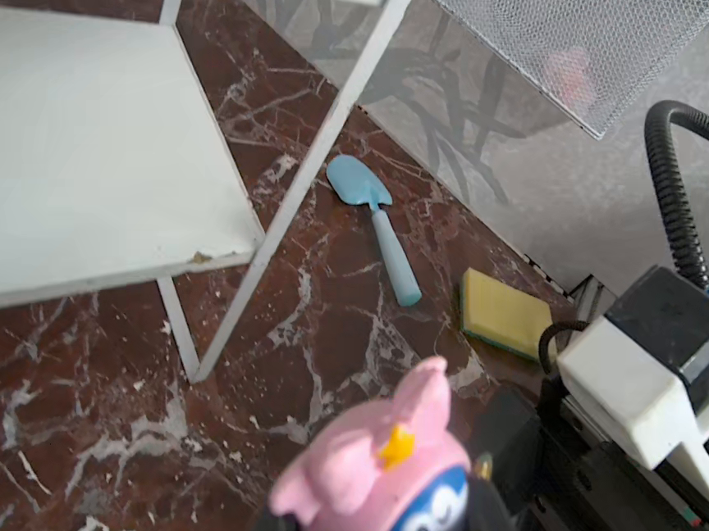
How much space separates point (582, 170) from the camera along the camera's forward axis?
70.3 centimetres

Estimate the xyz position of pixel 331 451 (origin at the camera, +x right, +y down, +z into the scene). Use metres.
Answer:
(-0.003, 0.023, 0.080)

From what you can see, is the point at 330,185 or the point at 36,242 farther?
the point at 330,185

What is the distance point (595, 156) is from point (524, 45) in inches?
7.83

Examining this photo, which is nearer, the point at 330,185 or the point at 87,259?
the point at 87,259

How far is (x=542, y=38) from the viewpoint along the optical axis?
0.562 m

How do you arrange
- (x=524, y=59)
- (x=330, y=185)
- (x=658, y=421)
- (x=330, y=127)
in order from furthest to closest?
(x=330, y=185) → (x=524, y=59) → (x=330, y=127) → (x=658, y=421)

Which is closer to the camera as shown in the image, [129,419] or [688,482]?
[688,482]

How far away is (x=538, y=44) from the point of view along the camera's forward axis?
1.843ft

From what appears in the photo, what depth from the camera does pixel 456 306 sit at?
24.43 inches

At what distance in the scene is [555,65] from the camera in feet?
1.854

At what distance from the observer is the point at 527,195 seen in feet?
2.502

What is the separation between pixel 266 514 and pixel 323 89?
708 mm

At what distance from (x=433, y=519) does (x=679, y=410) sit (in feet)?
0.347

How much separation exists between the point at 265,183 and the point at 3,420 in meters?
0.304

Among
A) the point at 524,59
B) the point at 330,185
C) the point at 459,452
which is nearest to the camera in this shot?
the point at 459,452

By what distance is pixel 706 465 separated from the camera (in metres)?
0.174

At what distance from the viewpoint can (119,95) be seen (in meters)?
0.350

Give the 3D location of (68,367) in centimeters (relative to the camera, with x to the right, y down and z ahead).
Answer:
(-20.2, 6.5, 41.7)

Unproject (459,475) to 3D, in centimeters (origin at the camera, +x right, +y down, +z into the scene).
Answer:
(1.6, 2.9, 8.5)

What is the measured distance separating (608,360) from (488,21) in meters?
0.521

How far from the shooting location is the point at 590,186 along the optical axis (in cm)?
70.9

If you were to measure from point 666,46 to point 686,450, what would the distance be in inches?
20.62
